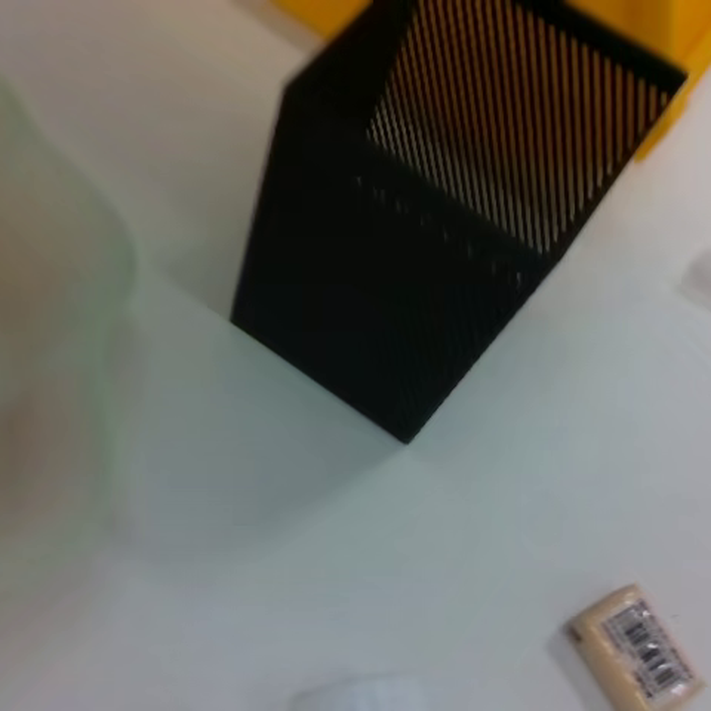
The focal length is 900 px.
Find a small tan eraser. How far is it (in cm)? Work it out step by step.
Pixel: (634, 658)
Endpoints: (599, 682), (669, 634)
Span in the image = √((669 - 599)² + (682 - 634)²) = 85 px
Real span ≈ 2.4 cm
Depth = focal length × real span / span in the image = 900 × 2.4 / 85 = 25.4 cm
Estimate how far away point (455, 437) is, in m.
0.285
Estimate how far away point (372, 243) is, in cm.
21.9
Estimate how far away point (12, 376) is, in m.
0.266
